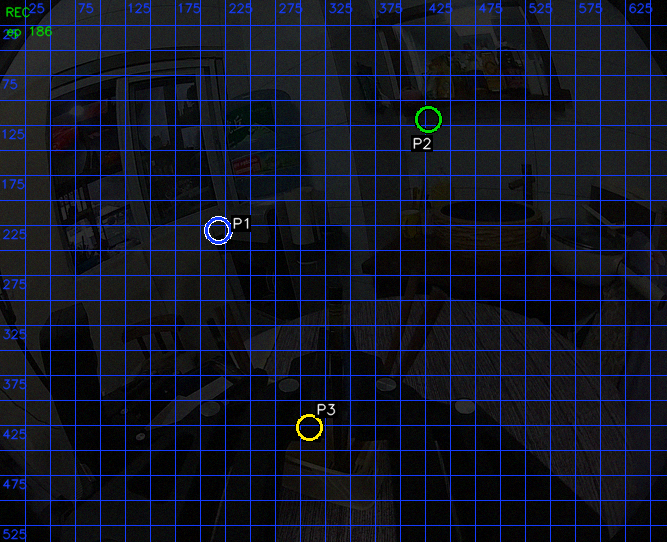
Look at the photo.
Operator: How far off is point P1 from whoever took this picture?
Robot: 964 mm
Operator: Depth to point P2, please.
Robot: 912 mm
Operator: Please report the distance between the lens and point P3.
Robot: 64 mm
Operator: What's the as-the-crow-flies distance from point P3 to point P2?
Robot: 1169 mm
